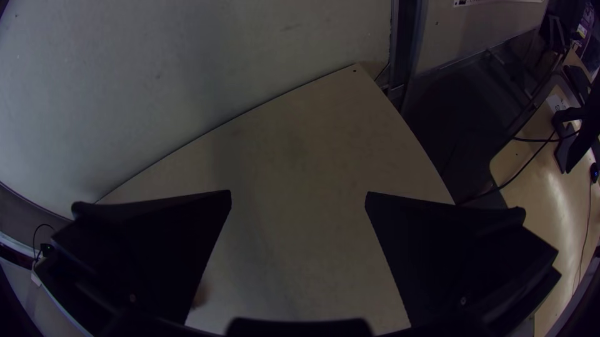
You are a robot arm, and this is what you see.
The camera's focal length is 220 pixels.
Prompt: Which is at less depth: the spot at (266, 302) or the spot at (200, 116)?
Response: The spot at (266, 302), it seems.

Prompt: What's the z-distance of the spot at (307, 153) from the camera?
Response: 39.2 cm, roughly.

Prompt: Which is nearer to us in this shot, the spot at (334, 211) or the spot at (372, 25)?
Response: It's the spot at (334, 211).

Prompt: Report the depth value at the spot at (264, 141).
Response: 42.5 cm or so.

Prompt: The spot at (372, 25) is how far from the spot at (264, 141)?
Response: That's roughly 34.2 cm.

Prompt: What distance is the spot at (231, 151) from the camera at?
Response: I'd estimate 43.4 cm.

